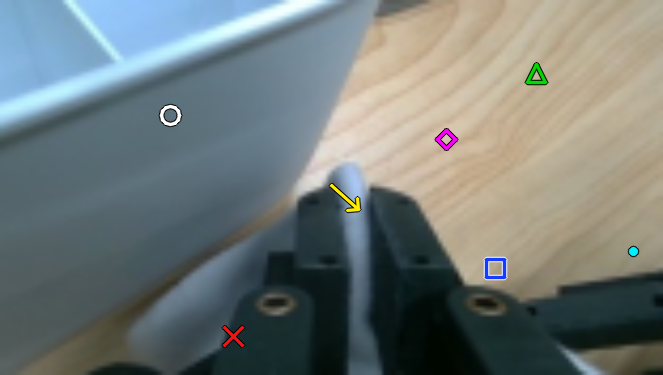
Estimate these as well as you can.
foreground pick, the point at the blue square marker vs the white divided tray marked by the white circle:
The white divided tray marked by the white circle.
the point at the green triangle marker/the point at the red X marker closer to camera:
The point at the red X marker.
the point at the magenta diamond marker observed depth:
6.9 in.
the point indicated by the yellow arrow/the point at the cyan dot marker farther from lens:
The point at the cyan dot marker.
